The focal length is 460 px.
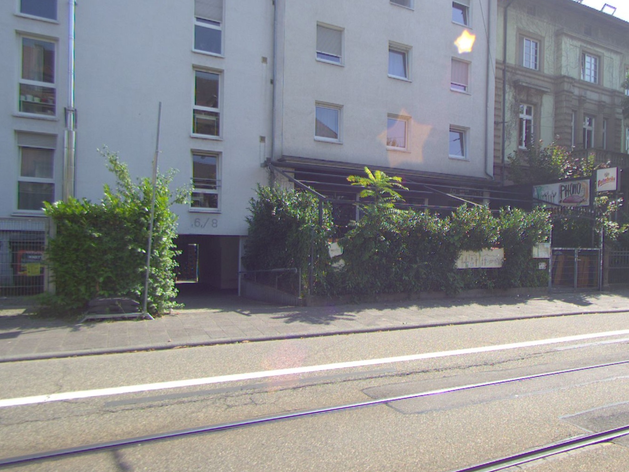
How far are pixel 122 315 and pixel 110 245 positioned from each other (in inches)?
53.7

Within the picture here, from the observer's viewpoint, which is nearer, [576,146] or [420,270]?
[420,270]

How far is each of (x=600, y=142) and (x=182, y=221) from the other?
73.0ft

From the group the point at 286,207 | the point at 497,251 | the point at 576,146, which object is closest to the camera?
the point at 286,207

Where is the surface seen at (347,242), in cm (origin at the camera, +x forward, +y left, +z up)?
(1141, -86, -15)

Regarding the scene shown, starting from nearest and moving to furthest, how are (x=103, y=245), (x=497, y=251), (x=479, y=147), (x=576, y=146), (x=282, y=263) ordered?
1. (x=103, y=245)
2. (x=282, y=263)
3. (x=497, y=251)
4. (x=479, y=147)
5. (x=576, y=146)

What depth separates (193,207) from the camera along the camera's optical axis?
15.9 metres

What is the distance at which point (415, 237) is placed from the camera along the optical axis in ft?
39.8

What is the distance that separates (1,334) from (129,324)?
182 cm

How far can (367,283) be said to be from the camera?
11509 mm

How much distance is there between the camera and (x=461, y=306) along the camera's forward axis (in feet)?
35.5

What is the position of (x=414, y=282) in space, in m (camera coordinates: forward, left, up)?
(12.07, -2.68, -1.19)

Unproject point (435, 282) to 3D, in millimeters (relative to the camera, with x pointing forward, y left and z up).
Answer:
(12408, -3360, -1224)

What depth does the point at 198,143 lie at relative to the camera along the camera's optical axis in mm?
15766

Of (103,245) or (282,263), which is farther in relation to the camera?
(282,263)

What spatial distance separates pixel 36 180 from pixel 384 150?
11.8m

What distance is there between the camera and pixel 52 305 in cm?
901

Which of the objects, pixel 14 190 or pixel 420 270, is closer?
pixel 420 270

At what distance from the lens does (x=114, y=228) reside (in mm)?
9577

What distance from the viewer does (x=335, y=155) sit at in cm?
1767

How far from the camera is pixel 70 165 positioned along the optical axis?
1445cm

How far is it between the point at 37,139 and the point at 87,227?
6.75 metres

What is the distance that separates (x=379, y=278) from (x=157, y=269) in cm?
516
